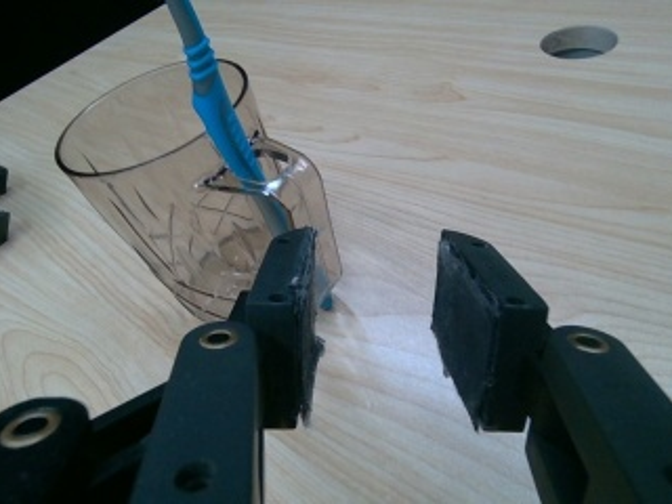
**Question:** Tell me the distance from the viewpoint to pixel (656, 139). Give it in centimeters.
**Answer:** 24.3

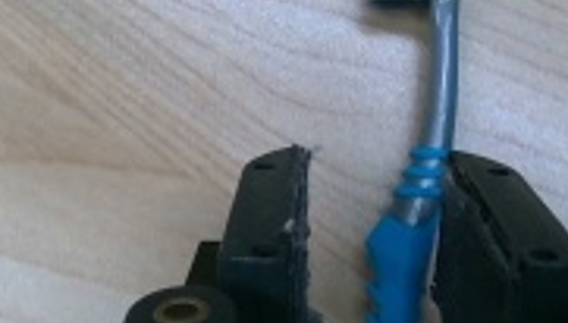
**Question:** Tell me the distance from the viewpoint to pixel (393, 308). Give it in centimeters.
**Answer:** 9.4

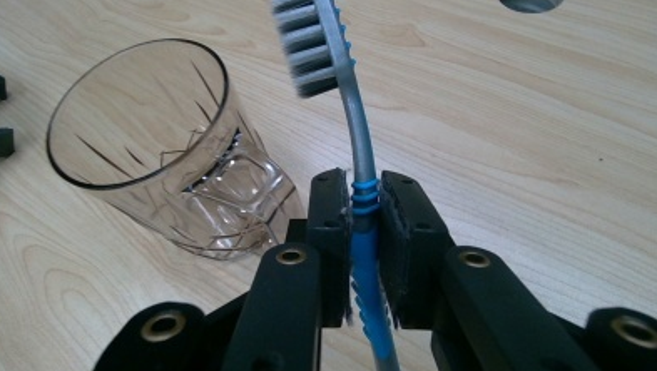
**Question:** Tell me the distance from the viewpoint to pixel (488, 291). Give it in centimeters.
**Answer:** 6.2

